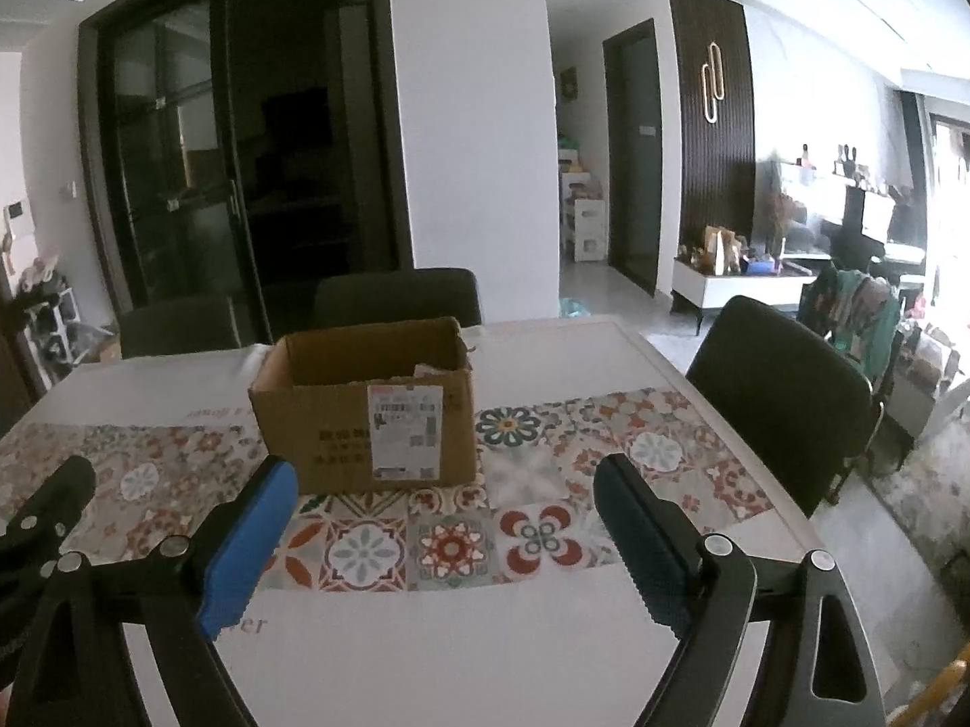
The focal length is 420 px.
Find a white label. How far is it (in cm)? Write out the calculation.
Location: (405, 415)
Opposite edges: (370, 433), (441, 433)
Apparent size = 441 - 370 = 71 px
Real size ≈ 7.4 cm
Distance from the camera = focal length × real size / apparent size = 420 × 7.4 / 71 = 43.8 cm
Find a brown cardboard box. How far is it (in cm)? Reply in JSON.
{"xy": [315, 391], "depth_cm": 39.9}
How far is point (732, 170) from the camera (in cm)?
216.4
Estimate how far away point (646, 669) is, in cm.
23.7
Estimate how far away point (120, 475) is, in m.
0.48
